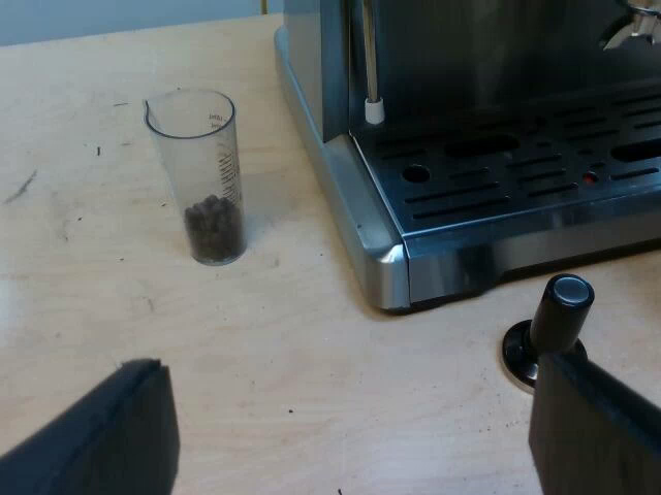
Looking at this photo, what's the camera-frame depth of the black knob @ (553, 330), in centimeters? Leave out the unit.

34.5

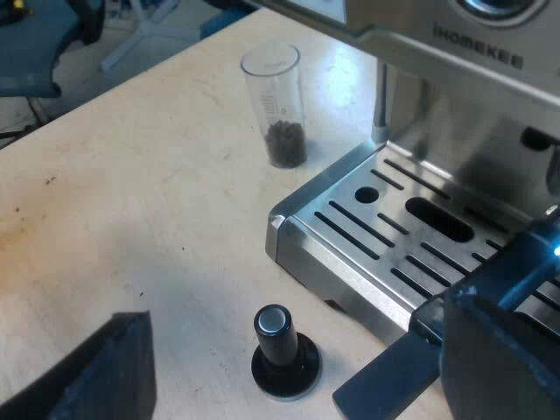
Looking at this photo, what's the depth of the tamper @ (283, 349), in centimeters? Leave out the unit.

35.5

